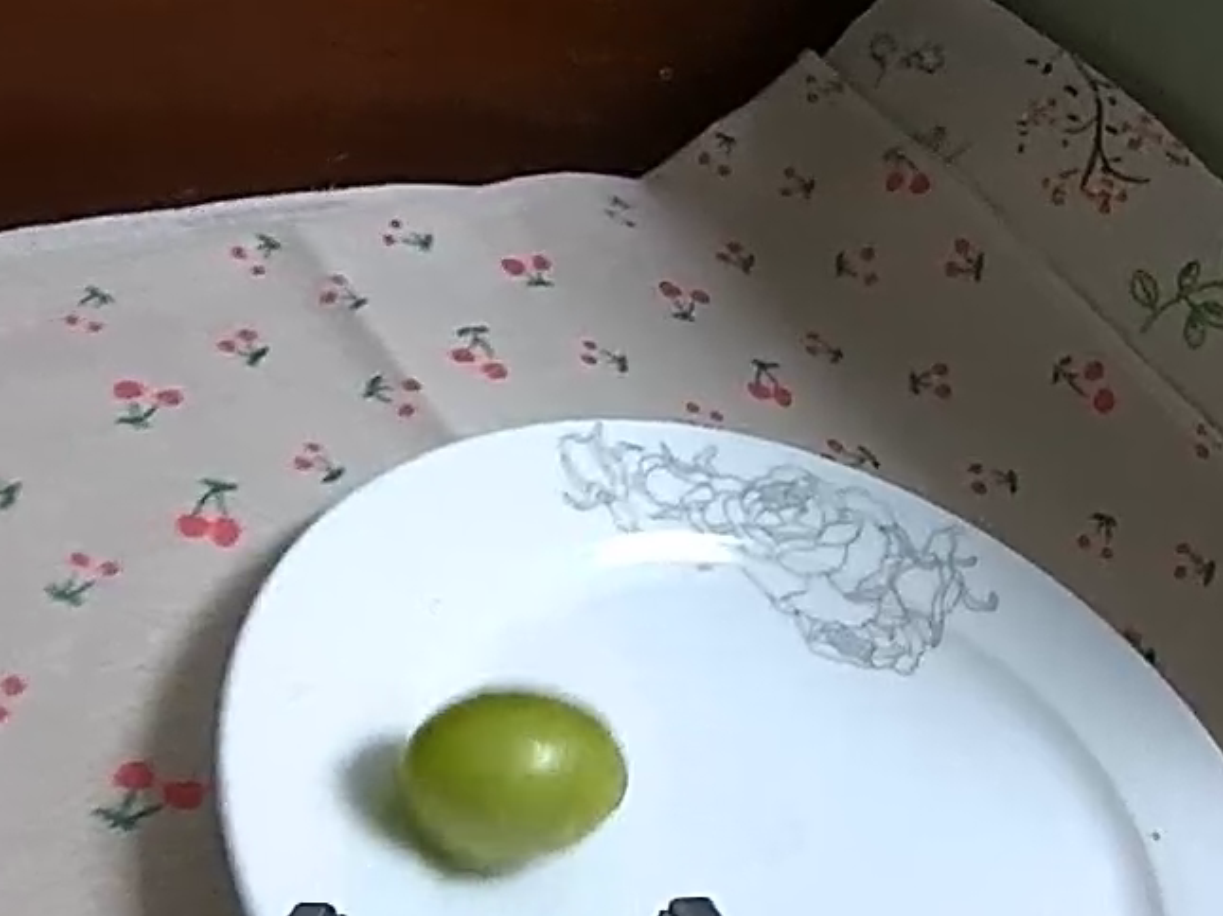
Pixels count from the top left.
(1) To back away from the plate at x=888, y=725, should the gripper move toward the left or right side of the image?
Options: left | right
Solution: left
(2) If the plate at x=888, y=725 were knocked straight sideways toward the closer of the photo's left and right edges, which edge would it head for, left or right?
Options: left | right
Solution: right
